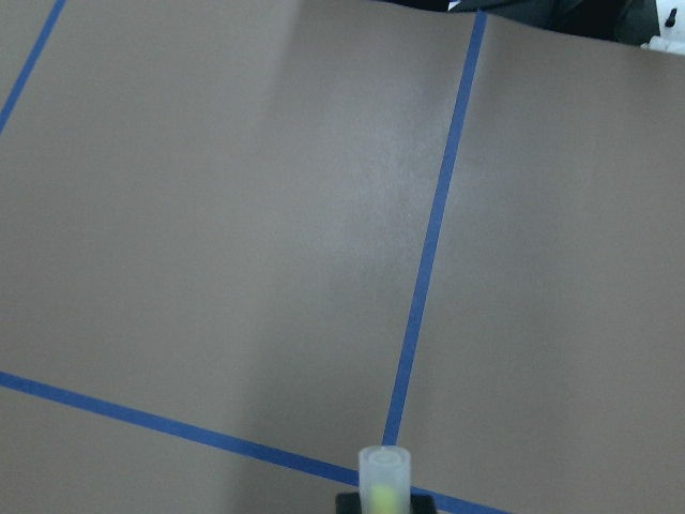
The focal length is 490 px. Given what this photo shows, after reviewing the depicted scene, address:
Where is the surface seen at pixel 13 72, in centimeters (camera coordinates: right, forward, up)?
(-34.0, 50.7, 18.9)

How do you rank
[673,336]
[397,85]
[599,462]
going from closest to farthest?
1. [599,462]
2. [673,336]
3. [397,85]

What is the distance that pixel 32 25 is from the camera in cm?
52.6

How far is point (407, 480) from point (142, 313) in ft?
1.08

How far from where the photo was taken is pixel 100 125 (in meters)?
0.48

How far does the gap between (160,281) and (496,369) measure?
0.29 meters

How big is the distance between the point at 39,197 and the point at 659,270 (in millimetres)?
555

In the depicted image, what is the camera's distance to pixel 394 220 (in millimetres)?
437

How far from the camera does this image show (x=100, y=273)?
1.417 ft

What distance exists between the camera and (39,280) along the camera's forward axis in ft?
1.42

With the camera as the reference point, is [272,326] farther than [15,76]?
No

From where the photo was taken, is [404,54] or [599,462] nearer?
[599,462]

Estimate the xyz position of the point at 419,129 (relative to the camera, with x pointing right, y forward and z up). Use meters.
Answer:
(0.072, 0.466, 0.119)

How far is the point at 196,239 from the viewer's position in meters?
0.44

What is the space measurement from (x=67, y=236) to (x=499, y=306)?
38.4 cm

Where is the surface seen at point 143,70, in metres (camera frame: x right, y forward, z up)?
(-0.202, 0.502, 0.188)

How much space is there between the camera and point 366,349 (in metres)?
0.40

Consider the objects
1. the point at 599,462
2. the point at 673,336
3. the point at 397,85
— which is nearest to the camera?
the point at 599,462

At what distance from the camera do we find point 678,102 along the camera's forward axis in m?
0.46

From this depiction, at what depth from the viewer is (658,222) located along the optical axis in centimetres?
42.7

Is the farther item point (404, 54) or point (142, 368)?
point (404, 54)

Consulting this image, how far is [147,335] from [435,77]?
1.172ft

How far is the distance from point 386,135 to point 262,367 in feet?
0.79
